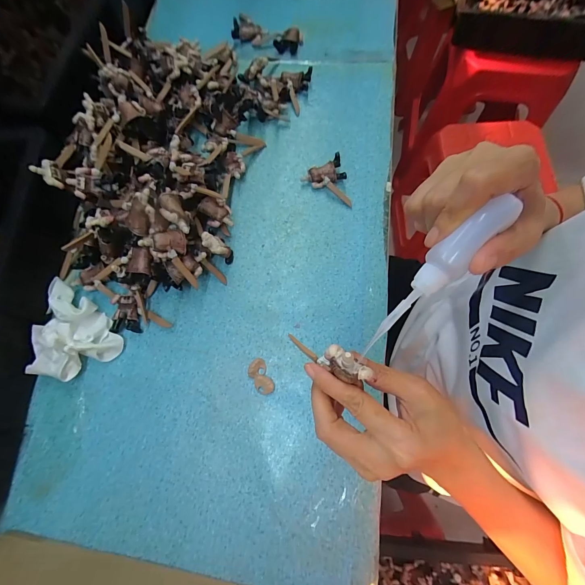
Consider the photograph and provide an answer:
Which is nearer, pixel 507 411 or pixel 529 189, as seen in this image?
pixel 529 189

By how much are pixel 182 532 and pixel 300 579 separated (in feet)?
0.42

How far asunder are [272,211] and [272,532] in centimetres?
38.1

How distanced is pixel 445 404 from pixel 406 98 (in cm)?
150.6

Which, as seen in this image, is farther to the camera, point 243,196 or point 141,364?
point 243,196

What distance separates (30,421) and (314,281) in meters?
0.38

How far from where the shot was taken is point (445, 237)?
0.570 feet

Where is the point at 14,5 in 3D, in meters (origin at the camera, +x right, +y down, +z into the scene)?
(-0.479, -0.493, 0.520)

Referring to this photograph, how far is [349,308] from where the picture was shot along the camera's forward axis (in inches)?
15.04

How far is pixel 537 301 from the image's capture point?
0.781ft

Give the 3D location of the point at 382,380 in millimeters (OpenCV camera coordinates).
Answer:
(62, 61, 211)

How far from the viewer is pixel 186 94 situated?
17.08 inches

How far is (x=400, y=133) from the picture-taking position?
1388 millimetres

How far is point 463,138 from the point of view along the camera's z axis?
2.701ft

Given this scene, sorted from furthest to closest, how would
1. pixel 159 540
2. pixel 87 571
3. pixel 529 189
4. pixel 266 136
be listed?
pixel 266 136
pixel 159 540
pixel 87 571
pixel 529 189

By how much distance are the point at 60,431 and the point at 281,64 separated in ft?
1.99

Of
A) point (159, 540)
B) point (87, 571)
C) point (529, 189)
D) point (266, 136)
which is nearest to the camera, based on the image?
point (529, 189)

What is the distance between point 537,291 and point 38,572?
0.49m

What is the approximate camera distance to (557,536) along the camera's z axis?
23.8 cm

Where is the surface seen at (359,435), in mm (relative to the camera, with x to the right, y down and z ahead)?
(42, 93, 194)

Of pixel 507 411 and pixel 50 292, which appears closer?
pixel 507 411

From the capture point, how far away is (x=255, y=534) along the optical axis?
0.30 metres

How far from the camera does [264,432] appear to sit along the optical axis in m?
0.33
